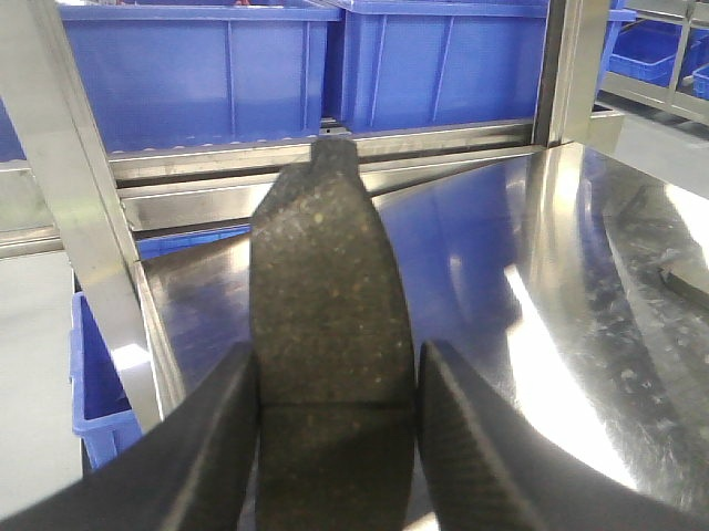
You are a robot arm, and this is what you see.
range to the surface at 593,422	0.374 m
camera-to-surface at 132,257 distance	0.588 m
measured depth of the surface at 108,420	0.786 m
depth reading for the surface at 573,145	0.763 m
